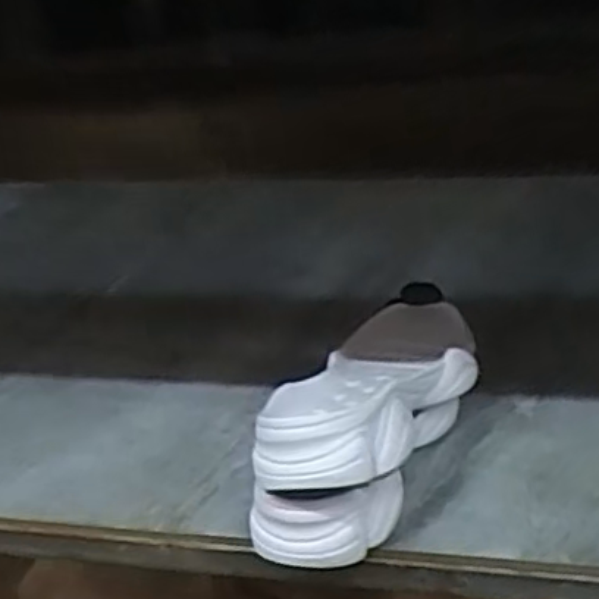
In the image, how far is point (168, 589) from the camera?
1.172 metres

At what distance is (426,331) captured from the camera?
2.353 ft

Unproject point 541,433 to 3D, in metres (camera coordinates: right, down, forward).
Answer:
(0.180, 0.101, 0.639)

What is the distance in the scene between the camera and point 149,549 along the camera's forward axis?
617mm

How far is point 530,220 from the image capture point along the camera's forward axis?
1.013 meters

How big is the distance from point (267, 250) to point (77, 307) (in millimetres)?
245

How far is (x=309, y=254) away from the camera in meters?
1.081

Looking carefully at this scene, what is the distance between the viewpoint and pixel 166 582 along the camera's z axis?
1.181 meters

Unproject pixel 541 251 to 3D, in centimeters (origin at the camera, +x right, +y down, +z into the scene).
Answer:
(27.3, -5.1, 100.0)

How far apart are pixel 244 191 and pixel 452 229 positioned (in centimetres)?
33.3

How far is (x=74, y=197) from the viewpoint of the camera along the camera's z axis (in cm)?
122.8

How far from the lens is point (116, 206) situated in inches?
46.78

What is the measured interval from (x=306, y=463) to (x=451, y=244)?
51.7cm

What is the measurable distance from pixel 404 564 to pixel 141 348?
492 millimetres

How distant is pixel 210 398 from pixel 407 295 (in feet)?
0.620

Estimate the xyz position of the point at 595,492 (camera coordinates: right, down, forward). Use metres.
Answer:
(0.201, 0.131, 0.575)

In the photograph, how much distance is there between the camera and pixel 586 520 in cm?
55.6

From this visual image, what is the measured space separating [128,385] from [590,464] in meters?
0.398
